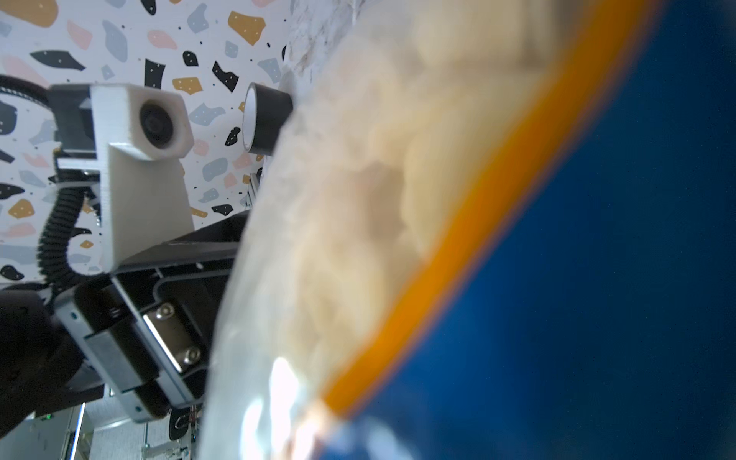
[INFO] viewer distance to the spot at pixel [254, 55] (cm): 45
[INFO] the spot at pixel [403, 426] observed depth (cm): 7
[INFO] depth reading for the spot at pixel [394, 367] (cm): 7
[INFO] spatial distance the spot at pixel [403, 426] to the spot at pixel [63, 24] (cm): 58
[INFO] closer to camera (the spot at pixel [221, 27] vs the spot at pixel [124, 116]): spot at pixel [124, 116]
